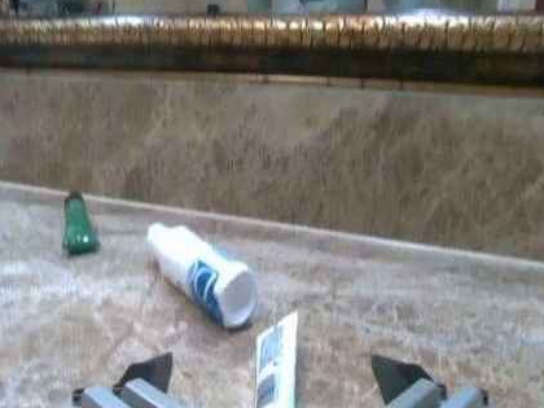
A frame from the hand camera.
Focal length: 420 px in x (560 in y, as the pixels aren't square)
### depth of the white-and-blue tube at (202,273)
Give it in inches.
approximately 12.7 in

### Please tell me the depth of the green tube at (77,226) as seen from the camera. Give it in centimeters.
approximately 44.2 cm

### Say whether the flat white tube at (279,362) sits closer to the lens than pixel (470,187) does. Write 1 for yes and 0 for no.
1

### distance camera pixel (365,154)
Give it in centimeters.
approximately 46.6 cm

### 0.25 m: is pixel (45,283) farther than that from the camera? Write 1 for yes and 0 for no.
1

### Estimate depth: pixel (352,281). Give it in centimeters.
approximately 39.3 cm

